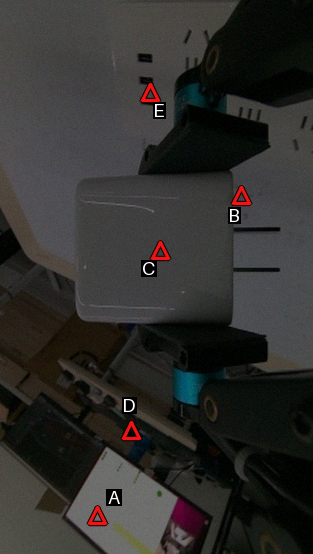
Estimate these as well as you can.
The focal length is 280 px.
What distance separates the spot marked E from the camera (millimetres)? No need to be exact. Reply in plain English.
In this image, the depth of the spot marked E is roughly 217 mm.
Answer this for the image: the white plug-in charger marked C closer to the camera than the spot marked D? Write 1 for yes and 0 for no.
1
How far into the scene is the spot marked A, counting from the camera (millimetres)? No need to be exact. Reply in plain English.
The range from the camera to the spot marked A is 1268 mm.
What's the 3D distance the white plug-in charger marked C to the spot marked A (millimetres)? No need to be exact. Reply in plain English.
The vector from the white plug-in charger marked C to the spot marked A has a length of 1633 mm.
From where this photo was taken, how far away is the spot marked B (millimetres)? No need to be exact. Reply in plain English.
The distance between the lens and the spot marked B is 268 mm.
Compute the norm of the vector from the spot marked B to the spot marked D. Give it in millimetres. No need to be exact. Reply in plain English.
The direct distance between the spot marked B and the spot marked D works out to 1590 mm.
